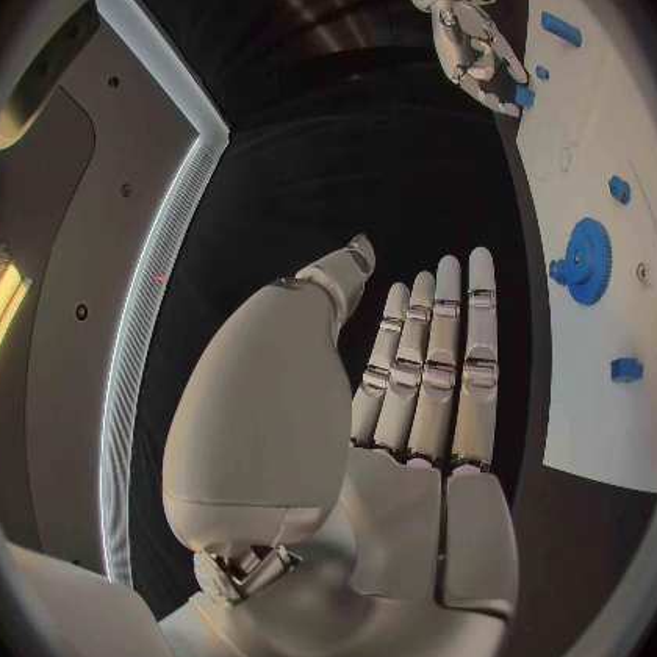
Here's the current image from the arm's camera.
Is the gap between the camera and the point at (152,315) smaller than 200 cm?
yes
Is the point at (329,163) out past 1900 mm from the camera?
no
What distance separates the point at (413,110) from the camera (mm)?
It's roughly 709 mm from the lens.
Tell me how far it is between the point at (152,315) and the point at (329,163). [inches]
Roughly 48.7 in.
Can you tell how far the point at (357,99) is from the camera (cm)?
Roughly 84.8 cm.
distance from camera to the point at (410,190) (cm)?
I'd estimate 63.5 cm.
